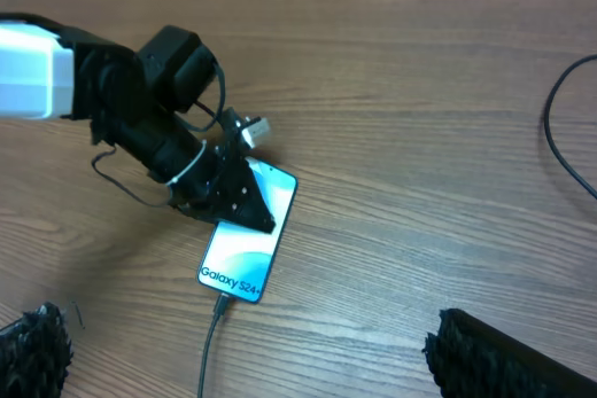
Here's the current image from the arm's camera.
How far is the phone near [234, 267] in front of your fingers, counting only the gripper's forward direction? 11.1 in
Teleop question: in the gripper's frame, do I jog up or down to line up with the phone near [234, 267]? down
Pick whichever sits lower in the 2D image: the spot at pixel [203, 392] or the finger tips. the spot at pixel [203, 392]
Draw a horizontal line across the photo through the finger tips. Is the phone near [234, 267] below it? no
